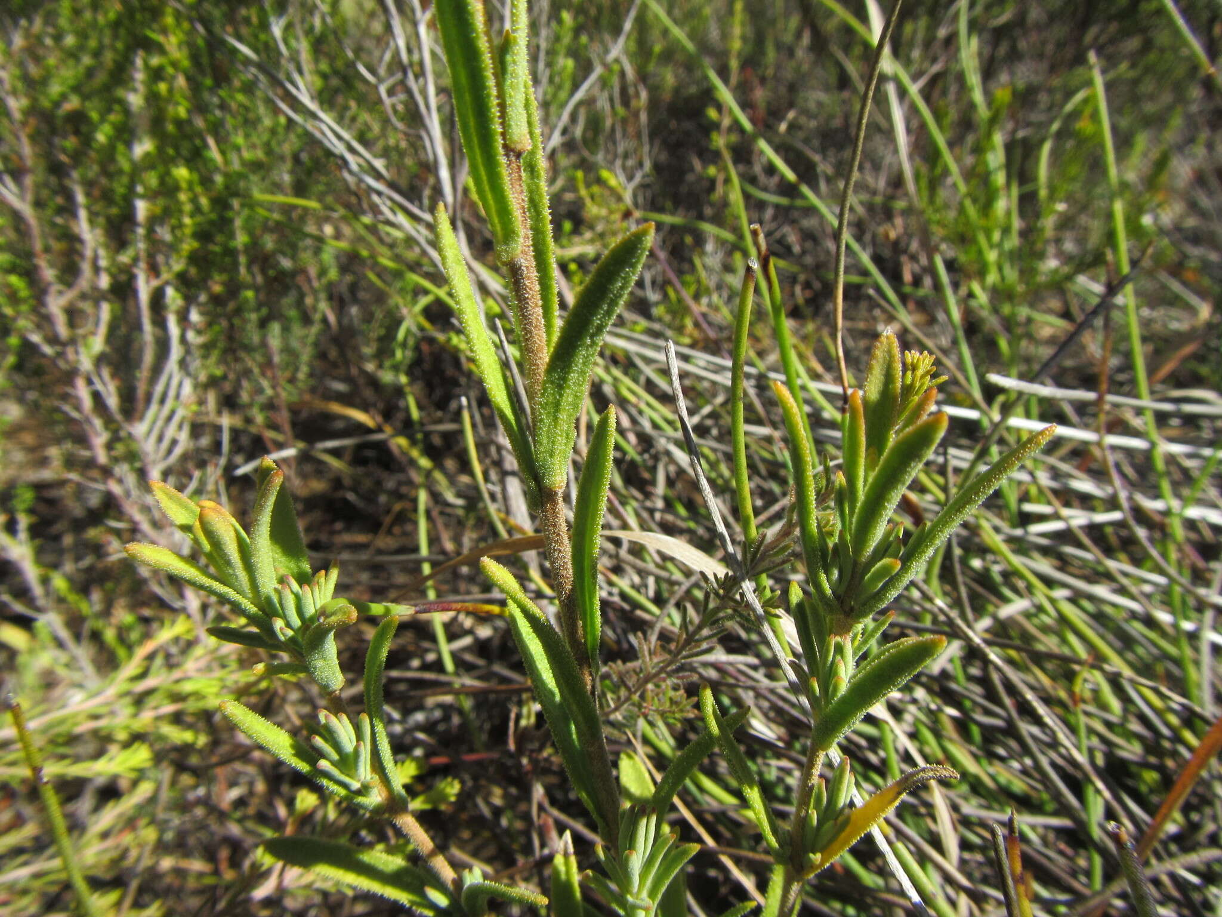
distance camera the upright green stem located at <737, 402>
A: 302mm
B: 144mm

B

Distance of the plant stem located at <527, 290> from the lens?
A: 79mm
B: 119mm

B

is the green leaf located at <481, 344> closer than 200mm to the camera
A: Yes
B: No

A

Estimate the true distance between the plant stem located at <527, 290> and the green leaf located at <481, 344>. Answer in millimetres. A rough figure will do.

11mm

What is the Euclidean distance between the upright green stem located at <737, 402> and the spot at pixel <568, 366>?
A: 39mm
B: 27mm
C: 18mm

A

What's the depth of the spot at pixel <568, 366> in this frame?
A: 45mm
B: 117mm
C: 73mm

B

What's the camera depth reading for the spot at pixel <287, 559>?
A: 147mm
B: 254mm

A

